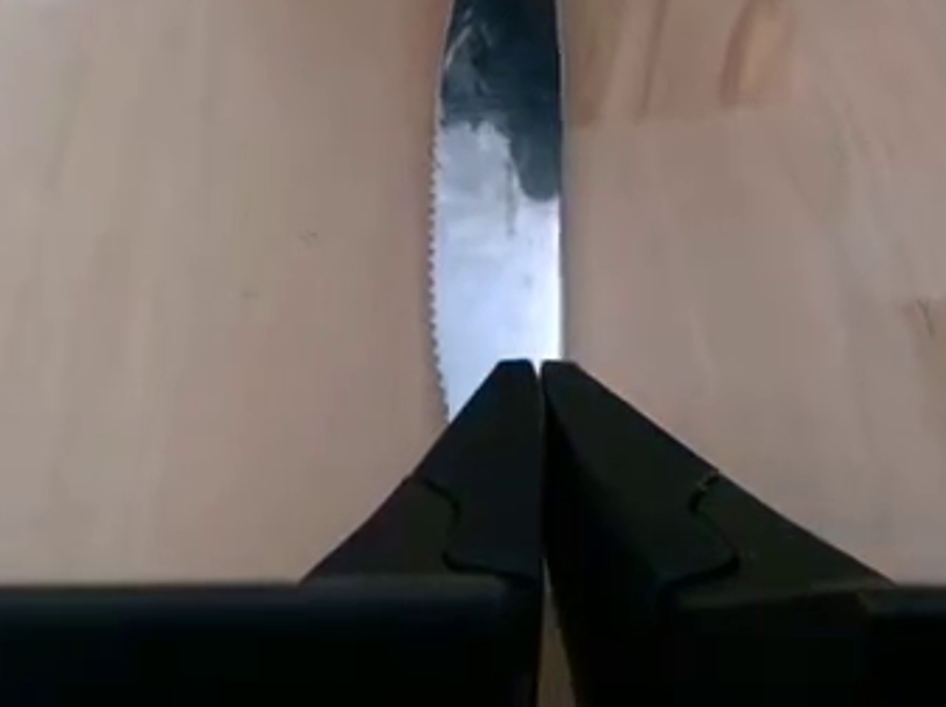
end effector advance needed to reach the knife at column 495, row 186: 32 millimeters
